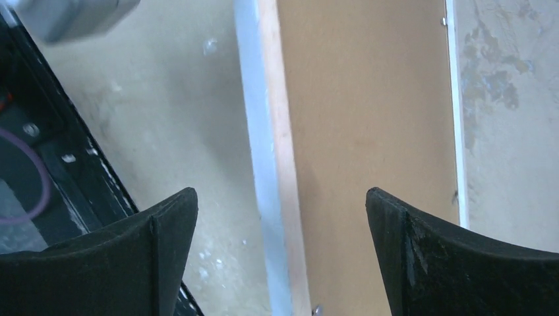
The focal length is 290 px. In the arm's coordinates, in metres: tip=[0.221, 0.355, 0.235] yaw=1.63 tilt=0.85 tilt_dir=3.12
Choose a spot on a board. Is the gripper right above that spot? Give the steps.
Board: at (369, 131)
Where the gripper would land: (281, 192)
Gap right in the image ≈ 0.072 m
Gap up in the image ≈ 0.035 m
Image right, in the arm's axes = (cos(yaw), sin(yaw)) = (cos(1.63), sin(1.63)) = (-0.059, 0.998)
Image up, in the arm's axes = (-sin(yaw), cos(yaw)) = (-0.998, -0.059)
Move = gap right × image right + gap up × image up = 0.072 × (-0.059, 0.998) + 0.035 × (-0.998, -0.059) = (-0.039, 0.070) m
Goal = tip + move = (0.221, 0.355) + (-0.039, 0.070) = (0.182, 0.425) m
Distance to move = √((-0.039)² + 0.070²) = 0.080 m
Lined up (within 0.02 m)? 0.080 ≥ 0.02, so no
